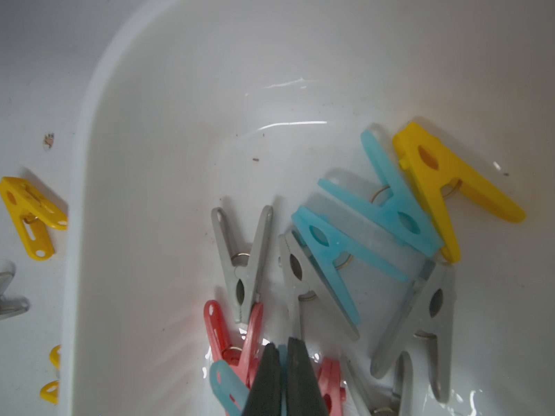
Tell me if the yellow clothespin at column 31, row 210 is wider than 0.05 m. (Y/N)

N.

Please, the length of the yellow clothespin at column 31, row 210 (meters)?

0.046

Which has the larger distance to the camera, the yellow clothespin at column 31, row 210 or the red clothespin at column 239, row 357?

yellow clothespin

